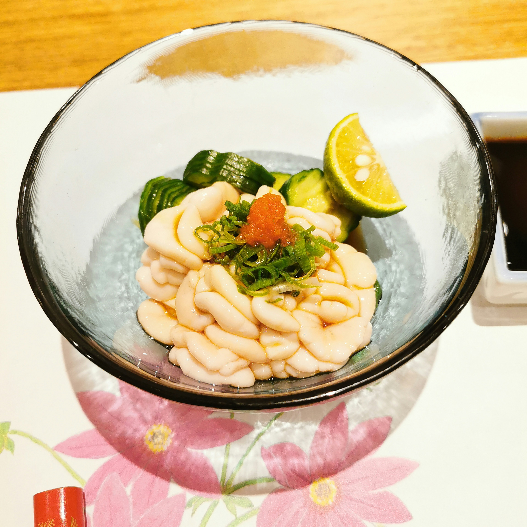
[INFO] the sliced cucumber at (226, 171) to the chopped green onion at (261, 259) dist: 0.039 m
[INFO] the spot at (183, 114) to the milt pile at (262, 261) straight line: 0.069 m
[INFO] sensor-to-sliced cucumber at (226, 171) distance: 0.196 m
[INFO] the lime wedge at (359, 172) camera distance: 0.189 m
[INFO] farthest of the spot at (482, 229) and the spot at (183, 114): the spot at (183, 114)
